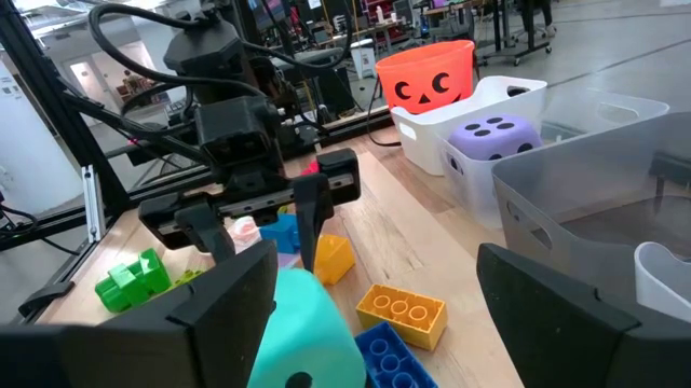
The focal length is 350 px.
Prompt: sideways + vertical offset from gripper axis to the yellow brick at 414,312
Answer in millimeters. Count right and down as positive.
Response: [40, 121]

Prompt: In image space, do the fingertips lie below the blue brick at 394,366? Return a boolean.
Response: false

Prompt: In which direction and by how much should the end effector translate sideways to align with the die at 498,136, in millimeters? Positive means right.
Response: 145

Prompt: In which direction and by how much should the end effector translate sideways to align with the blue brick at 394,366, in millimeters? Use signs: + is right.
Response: 21

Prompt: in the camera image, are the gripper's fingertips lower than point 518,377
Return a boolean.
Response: false

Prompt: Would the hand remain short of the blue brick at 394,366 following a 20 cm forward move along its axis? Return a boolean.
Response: false

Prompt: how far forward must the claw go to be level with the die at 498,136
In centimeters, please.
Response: 26.6

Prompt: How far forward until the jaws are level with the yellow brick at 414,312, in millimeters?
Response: 124

